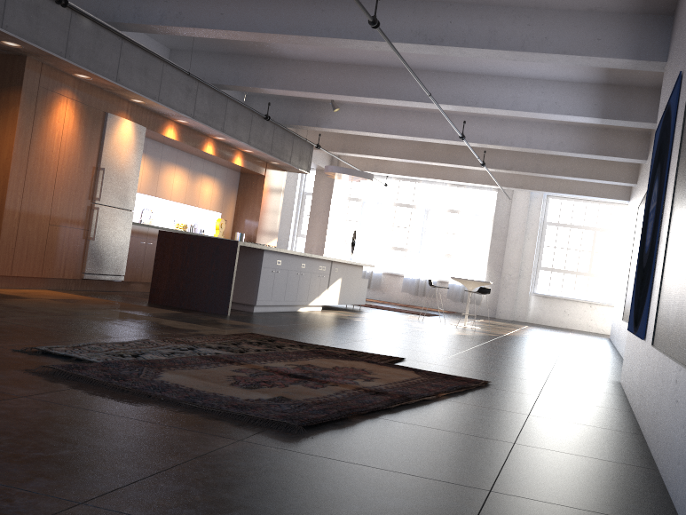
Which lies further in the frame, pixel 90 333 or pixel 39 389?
pixel 90 333

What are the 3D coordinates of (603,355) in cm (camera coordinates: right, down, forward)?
(420, 159, 1241)

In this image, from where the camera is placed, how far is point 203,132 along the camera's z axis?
1337 cm

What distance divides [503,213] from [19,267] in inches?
615

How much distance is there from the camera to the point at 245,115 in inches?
543

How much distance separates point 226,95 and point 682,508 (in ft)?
35.9

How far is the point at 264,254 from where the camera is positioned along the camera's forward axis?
1130cm

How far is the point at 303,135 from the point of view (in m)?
18.7

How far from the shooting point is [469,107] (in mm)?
11785

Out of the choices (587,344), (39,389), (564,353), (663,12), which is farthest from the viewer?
(587,344)

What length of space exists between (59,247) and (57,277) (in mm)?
393

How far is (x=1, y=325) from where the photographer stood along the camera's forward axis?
6249 millimetres

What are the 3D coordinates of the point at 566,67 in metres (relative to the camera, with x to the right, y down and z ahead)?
(3.07, -2.61, 10.65)

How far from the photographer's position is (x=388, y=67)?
477 inches

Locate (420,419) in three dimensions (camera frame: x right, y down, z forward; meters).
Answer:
(0.45, 0.94, 4.52)

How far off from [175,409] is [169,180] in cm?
1027

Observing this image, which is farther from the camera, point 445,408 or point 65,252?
point 65,252

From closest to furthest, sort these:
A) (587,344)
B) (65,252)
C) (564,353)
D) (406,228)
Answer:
(65,252)
(564,353)
(587,344)
(406,228)

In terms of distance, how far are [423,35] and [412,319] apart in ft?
24.7

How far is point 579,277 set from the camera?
73.0 ft

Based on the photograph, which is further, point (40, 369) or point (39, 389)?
point (40, 369)

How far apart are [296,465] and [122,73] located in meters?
8.30

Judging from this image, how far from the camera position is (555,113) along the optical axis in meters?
11.3
